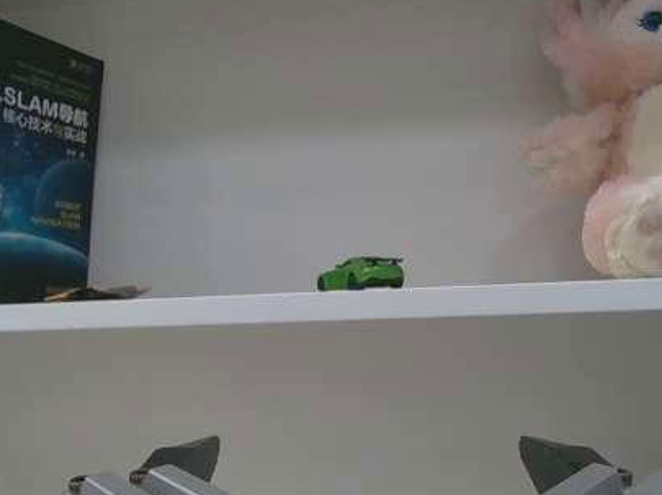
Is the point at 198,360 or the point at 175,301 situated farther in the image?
the point at 198,360

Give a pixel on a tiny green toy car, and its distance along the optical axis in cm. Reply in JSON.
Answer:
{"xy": [360, 272], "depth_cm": 43.7}

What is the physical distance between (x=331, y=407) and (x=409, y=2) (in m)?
0.403

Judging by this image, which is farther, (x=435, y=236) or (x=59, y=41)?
(x=59, y=41)

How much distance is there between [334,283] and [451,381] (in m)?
0.214

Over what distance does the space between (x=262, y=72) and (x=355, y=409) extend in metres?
0.350

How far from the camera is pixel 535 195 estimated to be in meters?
0.606

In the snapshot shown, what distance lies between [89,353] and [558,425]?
48.5 cm

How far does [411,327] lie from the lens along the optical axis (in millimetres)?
623

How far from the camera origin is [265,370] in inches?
25.44

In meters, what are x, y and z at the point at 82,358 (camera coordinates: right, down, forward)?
(-0.266, 0.120, 0.683)

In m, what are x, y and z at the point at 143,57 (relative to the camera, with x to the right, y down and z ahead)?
(-0.196, -0.196, 0.688)

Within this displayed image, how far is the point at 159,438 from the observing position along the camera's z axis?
0.663 meters

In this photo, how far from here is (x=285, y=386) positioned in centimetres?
64.1

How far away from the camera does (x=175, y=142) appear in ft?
2.220

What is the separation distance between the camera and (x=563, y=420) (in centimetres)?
59.0

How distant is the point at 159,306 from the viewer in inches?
16.44

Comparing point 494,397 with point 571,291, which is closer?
point 571,291
